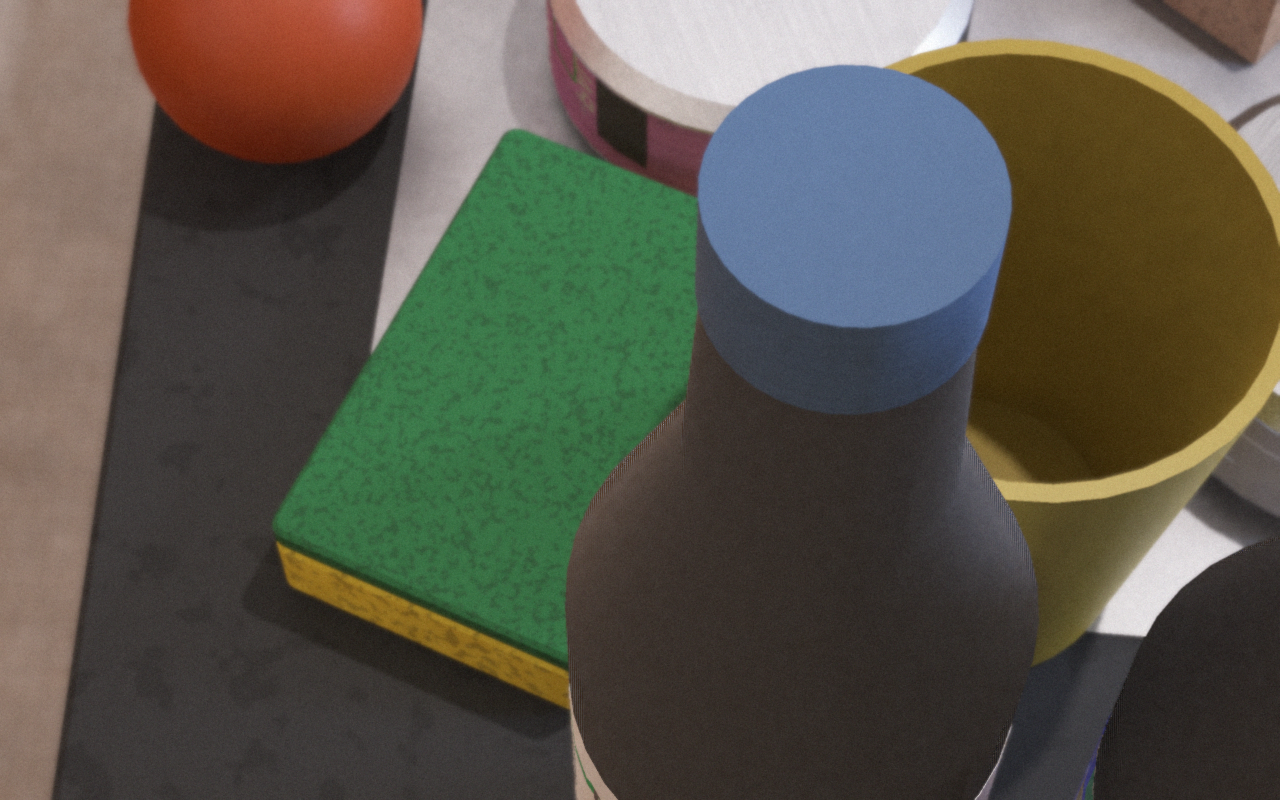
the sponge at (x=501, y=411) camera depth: 47 cm
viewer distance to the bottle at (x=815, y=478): 27 cm
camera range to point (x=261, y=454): 50 cm
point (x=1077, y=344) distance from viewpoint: 47 cm
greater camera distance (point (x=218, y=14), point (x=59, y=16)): point (x=59, y=16)
